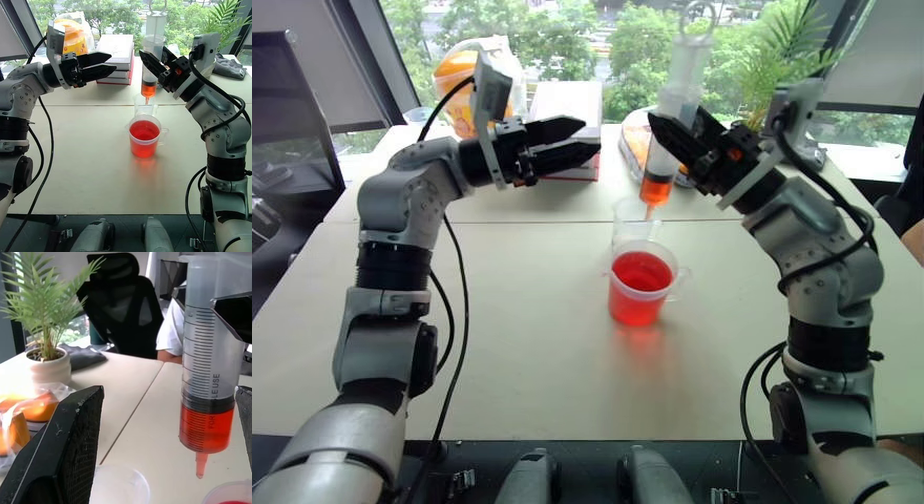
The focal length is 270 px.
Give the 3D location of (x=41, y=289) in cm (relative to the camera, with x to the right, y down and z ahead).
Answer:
(-14.1, -14.7, 46.0)

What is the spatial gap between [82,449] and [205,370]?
0.112 metres

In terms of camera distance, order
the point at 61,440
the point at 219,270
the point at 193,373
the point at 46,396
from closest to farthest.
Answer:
1. the point at 61,440
2. the point at 219,270
3. the point at 193,373
4. the point at 46,396

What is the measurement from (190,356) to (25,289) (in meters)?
0.393

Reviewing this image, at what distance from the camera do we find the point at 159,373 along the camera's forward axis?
2.278 feet

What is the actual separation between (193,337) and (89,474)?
0.111 meters

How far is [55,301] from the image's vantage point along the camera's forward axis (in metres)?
0.486

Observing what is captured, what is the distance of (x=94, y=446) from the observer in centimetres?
8.7

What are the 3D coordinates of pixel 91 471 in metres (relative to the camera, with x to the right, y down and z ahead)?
(-0.010, 0.028, 0.082)

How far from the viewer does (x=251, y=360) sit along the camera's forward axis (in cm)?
19.3

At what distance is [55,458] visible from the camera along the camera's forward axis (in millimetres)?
62

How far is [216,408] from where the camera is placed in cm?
17.4

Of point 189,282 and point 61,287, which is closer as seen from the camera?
point 189,282

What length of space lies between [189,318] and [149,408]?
1.305 feet

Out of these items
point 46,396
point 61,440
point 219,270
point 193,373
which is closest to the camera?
point 61,440

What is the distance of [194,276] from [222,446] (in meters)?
0.117

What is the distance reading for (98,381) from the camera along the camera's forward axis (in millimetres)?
643

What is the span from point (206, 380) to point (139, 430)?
13.07 inches

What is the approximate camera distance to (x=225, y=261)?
140mm

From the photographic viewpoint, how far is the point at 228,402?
0.573ft

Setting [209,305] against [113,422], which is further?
[113,422]

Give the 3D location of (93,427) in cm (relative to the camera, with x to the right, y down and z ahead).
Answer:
(-1.0, 1.6, 8.8)
